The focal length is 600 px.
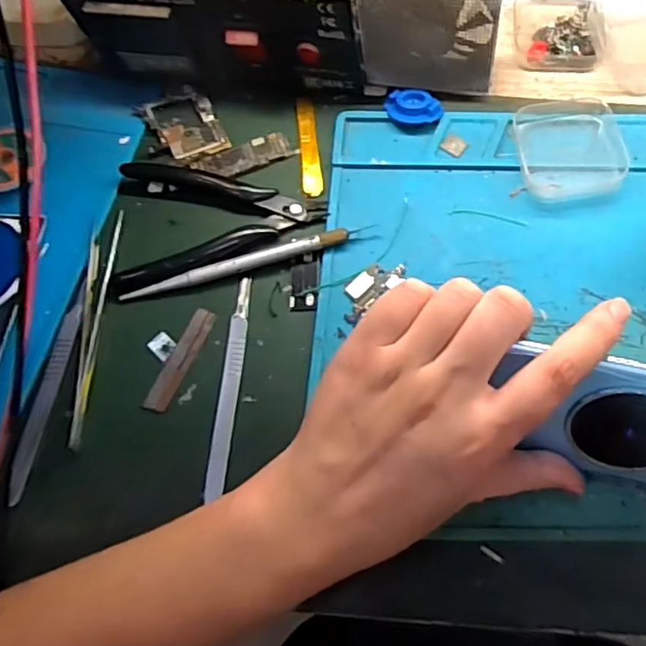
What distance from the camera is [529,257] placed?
333mm

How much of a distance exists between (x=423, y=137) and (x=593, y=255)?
130 millimetres

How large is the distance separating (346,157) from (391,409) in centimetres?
19.0

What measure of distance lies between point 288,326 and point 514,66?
231 millimetres

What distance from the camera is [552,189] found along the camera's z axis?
33.7 cm

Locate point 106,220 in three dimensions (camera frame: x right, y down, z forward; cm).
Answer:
(-12.3, -6.3, 38.8)

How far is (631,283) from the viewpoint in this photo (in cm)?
31.3

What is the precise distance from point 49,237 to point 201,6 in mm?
164

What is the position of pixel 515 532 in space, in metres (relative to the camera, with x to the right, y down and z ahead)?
(0.095, 0.101, 0.287)

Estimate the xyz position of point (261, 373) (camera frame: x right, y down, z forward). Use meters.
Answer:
(-0.029, 0.026, 0.345)

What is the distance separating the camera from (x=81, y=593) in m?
0.275

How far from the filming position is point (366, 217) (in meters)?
0.357

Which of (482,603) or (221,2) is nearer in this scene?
(482,603)

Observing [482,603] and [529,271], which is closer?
[482,603]

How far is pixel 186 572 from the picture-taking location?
0.265 m

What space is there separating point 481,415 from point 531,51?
0.277 metres

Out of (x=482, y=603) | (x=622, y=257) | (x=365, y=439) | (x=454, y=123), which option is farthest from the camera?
(x=454, y=123)

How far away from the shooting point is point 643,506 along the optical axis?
279 millimetres

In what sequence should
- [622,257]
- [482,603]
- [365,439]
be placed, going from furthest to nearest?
[622,257], [482,603], [365,439]

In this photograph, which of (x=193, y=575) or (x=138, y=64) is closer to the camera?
(x=193, y=575)

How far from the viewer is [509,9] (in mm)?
382

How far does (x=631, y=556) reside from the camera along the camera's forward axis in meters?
0.288

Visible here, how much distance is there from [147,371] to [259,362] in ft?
0.194
